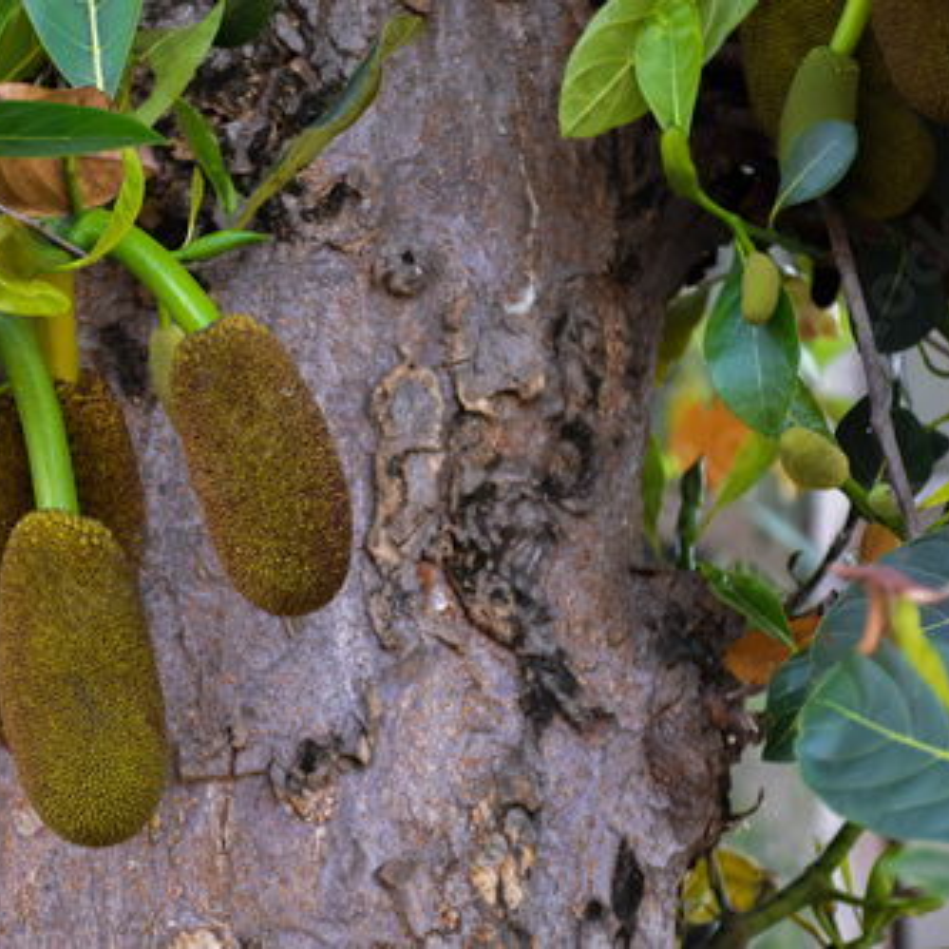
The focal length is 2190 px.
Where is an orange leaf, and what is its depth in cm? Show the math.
Position in the image: (768, 651)
Endpoints: (733, 671), (819, 619)
Apparent size = sqrt((819 - 733)^2 + (671 - 619)^2) = 100 px
Actual size ≈ 6.2 cm
Distance from the camera = focal length * actual size / apparent size = 2190 * 6.2 / 100 = 135.8 cm
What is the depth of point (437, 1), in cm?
138.8
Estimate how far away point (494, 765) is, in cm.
125.4
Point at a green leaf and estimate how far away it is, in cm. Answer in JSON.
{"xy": [9, 129], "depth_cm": 100.2}
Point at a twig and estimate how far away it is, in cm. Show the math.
Position in the image: (873, 369)
Endpoints: (825, 198), (913, 540)
Apparent size = sqrt((913 - 825)^2 + (540 - 198)^2) = 353 px
Actual size ≈ 21.0 cm
Distance from the camera = focal length * actual size / apparent size = 2190 * 21.0 / 353 = 130.3 cm
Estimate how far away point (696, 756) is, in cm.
134.1
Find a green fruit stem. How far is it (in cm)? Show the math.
Position in the image: (35, 411)
Endpoints: (9, 317), (64, 511)
Apparent size = sqrt((64 - 9)^2 + (511 - 317)^2) = 202 px
Actual size ≈ 10.5 cm
Distance from the camera = focal length * actual size / apparent size = 2190 * 10.5 / 202 = 113.8 cm
